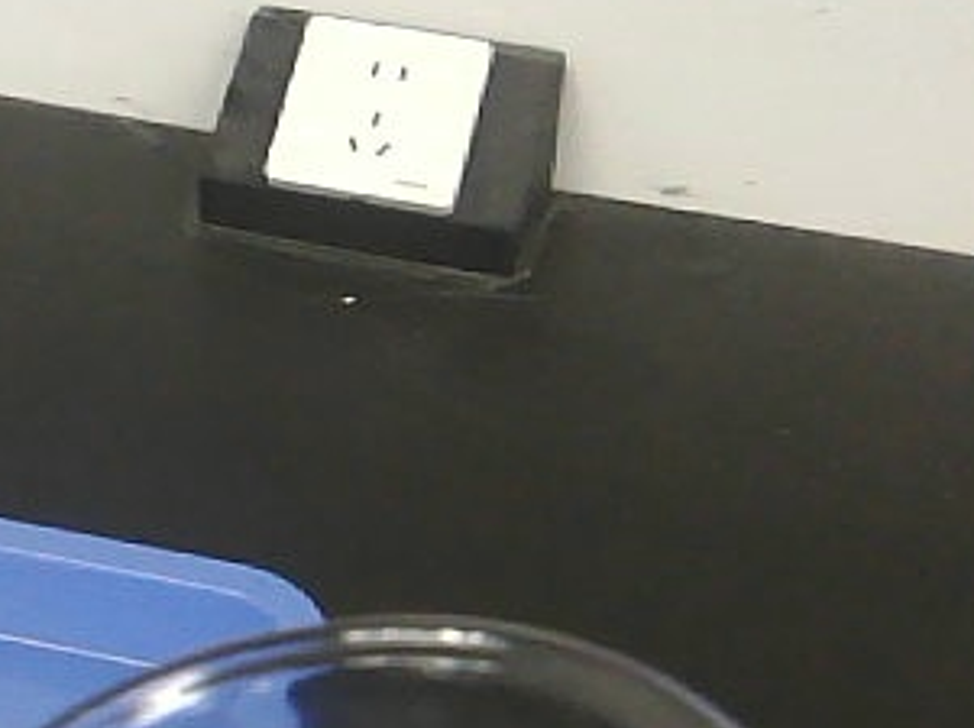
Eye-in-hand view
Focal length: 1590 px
Prompt: Please check if the white wall socket's width goes beyond 2 in.
Response: Yes

Prompt: Quick one: depth of the white wall socket?
Response: Relative to the camera, the white wall socket sits at a depth of 28.2 in.

